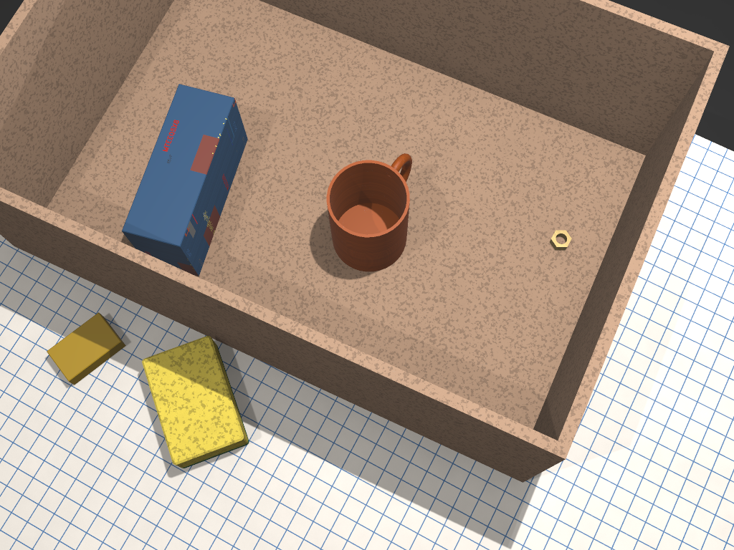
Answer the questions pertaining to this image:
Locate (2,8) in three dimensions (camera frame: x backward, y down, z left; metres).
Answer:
(-1.843, -0.545, 0.744)

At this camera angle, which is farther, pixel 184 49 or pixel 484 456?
pixel 184 49

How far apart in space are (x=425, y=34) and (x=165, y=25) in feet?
1.033

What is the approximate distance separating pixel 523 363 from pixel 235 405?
11.81 inches

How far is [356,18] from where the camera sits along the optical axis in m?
1.017

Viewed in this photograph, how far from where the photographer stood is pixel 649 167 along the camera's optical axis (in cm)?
91.2

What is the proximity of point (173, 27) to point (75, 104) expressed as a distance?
0.171 meters

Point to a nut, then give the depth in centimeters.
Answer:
(563, 235), 97.5 centimeters

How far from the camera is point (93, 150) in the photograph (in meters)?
1.020

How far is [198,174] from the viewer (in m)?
0.903

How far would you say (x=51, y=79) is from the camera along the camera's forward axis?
904 mm

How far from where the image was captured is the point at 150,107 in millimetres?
1035

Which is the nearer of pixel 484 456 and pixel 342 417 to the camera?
pixel 484 456

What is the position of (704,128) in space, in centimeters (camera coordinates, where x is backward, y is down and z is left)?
(-173.9, -28.3, -65.2)

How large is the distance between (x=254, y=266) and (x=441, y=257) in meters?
0.203

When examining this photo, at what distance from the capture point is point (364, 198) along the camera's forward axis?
38.54 inches

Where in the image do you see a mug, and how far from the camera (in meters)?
(370, 211), 0.989 meters

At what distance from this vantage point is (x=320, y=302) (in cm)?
96.2

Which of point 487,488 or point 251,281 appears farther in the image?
point 251,281
